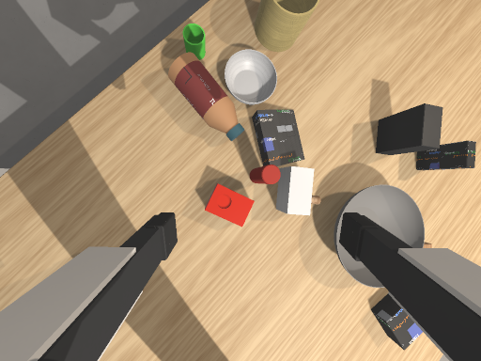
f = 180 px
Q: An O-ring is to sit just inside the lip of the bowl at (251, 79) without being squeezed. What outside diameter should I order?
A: Approx. 3.5 inches
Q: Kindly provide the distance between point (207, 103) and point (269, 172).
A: Approx. 5.4 inches
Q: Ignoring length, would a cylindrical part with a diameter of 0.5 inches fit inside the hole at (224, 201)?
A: Yes
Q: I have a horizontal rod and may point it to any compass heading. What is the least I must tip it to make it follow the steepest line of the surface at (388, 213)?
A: Approx. 35°
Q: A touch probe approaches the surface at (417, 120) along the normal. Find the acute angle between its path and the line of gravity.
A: Approx. 90°
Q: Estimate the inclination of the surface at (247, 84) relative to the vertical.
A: Approx. 90°
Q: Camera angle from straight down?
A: Approx. 10°
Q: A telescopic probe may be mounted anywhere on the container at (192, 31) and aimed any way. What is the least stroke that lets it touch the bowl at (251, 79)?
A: Approx. 1.8 inches
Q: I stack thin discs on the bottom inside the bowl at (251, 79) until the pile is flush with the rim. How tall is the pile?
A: Approx. 1.0 inches
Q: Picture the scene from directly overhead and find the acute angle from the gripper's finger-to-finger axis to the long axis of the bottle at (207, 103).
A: Approx. 49°
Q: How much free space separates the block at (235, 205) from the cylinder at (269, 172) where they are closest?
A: Approx. 1.2 inches
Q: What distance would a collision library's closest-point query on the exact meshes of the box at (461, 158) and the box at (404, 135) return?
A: Approx. 2.6 inches
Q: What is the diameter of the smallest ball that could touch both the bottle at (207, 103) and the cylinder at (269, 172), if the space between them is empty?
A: Approx. 2.4 inches
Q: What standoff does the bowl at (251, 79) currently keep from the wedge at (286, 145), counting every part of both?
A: Approx. 0.5 inches
